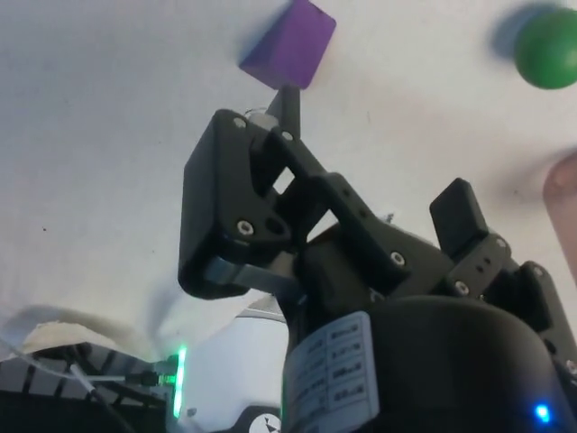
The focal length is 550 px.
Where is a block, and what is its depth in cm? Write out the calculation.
Pixel: (285, 59)
Endpoints: (268, 30), (317, 66)
Size in the image = sqrt((317 - 268)**2 + (66 - 30)**2) = 61 px
True size ~ 3.4 cm
Distance from the camera = focal length * true size / size in the image = 550 * 3.4 / 61 = 30.7 cm
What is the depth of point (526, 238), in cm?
48.9
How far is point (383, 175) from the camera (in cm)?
41.6
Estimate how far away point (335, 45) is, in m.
0.33
